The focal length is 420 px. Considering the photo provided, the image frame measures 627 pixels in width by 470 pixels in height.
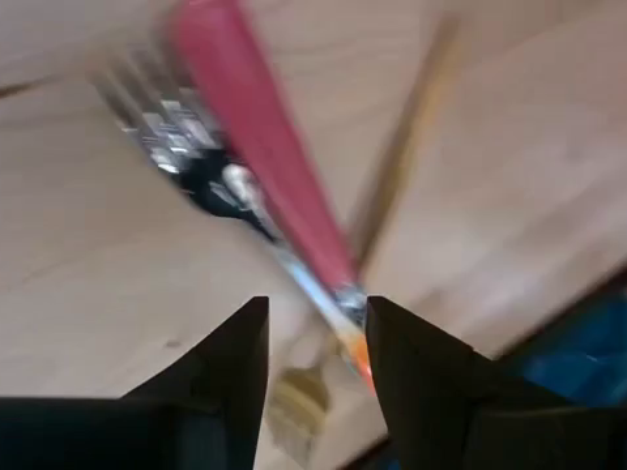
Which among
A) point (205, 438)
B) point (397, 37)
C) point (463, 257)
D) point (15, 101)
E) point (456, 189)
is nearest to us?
point (205, 438)

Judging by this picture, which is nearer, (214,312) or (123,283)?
(123,283)

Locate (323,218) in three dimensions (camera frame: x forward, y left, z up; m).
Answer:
(0.147, -0.003, 0.006)

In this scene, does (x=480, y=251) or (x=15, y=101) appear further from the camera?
(x=480, y=251)

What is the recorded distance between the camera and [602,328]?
1.061 ft

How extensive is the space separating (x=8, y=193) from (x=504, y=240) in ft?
0.70

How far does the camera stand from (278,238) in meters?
0.14

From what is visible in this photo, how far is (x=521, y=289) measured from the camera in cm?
25.9

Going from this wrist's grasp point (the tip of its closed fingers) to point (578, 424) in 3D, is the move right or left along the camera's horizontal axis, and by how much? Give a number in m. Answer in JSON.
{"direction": "right", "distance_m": 0.025}

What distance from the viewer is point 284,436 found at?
0.630 feet

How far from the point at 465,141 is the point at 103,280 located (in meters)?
0.14

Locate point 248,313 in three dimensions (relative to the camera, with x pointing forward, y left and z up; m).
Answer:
(0.090, 0.014, -0.017)

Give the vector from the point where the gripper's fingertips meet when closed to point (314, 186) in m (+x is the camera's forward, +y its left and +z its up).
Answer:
(0.031, 0.001, 0.036)

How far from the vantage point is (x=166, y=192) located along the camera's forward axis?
0.387 ft

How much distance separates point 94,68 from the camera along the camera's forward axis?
0.10m

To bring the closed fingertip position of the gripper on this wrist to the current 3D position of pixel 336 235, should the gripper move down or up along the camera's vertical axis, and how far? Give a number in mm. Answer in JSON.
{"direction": "up", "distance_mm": 20}

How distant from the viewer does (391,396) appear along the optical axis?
0.09m

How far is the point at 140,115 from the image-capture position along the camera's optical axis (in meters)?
0.10

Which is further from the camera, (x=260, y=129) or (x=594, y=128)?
(x=594, y=128)

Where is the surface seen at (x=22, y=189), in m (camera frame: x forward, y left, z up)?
(0.098, 0.072, 0.011)

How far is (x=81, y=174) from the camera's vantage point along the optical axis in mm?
104

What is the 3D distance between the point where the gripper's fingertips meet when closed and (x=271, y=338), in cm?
6.4

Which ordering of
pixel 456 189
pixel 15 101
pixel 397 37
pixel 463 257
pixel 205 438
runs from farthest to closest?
pixel 463 257, pixel 456 189, pixel 397 37, pixel 15 101, pixel 205 438

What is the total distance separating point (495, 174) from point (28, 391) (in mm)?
198

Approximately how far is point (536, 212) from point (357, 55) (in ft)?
0.48

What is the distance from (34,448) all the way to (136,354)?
0.368ft

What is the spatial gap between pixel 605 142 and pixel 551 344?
0.15 meters
